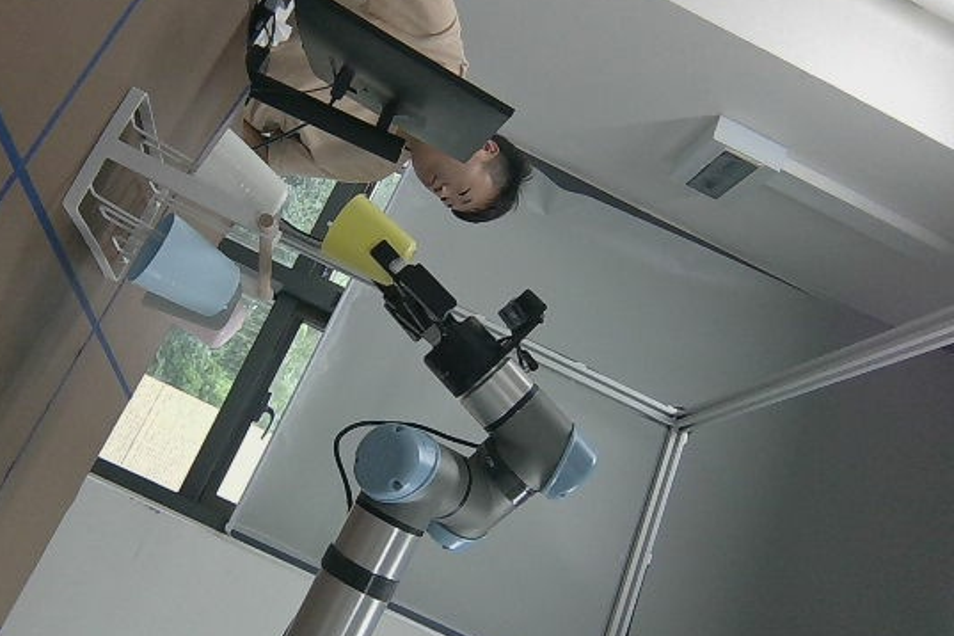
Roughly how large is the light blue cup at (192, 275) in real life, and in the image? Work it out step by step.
Real span ≈ 9.4 cm
Edges: (147, 244), (233, 304)
Apparent span = √((233 − 147)² + (304 − 244)²) = 105 px
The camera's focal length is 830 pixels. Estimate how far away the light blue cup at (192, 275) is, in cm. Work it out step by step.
Depth = focal length × real span / apparent span = 830 × 9.4 / 105 = 74.3 cm
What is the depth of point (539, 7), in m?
2.452
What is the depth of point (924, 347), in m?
0.989
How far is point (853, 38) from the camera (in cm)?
231.2
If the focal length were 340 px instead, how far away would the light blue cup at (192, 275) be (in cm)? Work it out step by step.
Depth = focal length × real span / apparent span = 340 × 9.4 / 105 = 30.4 cm
